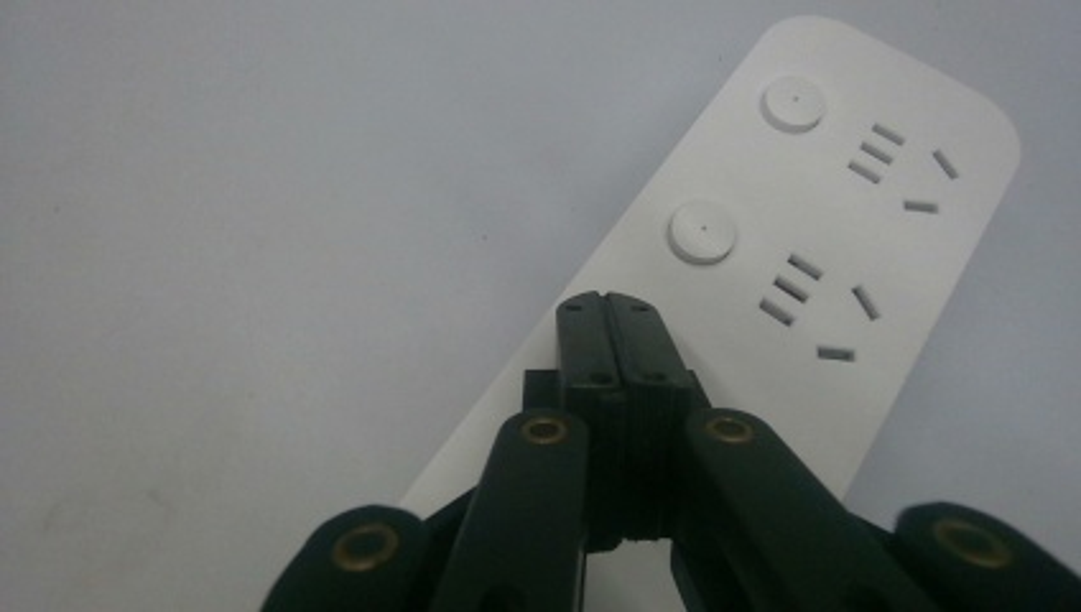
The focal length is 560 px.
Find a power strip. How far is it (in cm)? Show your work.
Pixel: (794, 238)
Opposite edges: (683, 140), (937, 315)
Apparent size = √((937 − 683)² + (315 − 140)²) = 308 px
Actual size ≈ 6.6 cm
Distance = focal length × actual size / apparent size = 560 × 6.6 / 308 = 12.0 cm
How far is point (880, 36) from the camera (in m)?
0.184
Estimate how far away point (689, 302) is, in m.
0.116
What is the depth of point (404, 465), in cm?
13.7
